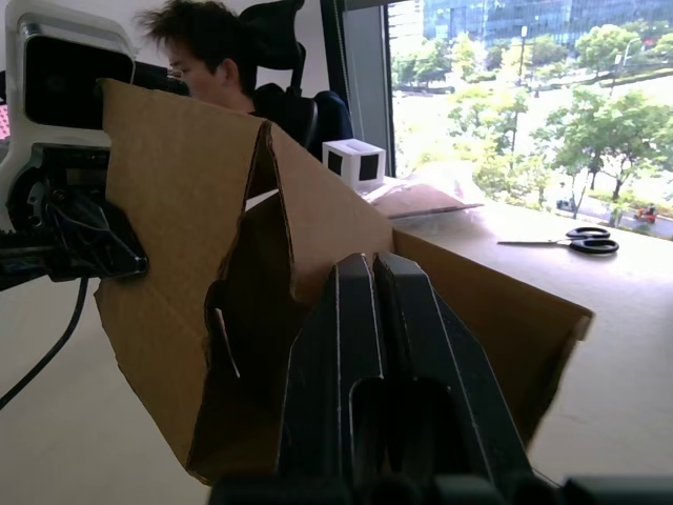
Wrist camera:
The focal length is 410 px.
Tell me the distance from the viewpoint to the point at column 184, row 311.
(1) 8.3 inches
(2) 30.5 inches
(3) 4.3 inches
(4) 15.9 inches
3
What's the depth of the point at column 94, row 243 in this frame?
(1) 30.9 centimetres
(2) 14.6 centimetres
2
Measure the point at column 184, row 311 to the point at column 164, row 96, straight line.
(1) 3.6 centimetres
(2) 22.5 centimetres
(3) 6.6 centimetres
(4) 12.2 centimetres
3
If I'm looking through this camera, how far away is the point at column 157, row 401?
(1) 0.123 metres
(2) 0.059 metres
1
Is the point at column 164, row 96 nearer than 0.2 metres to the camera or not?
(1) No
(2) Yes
2
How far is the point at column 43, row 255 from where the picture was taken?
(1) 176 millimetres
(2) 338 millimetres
1
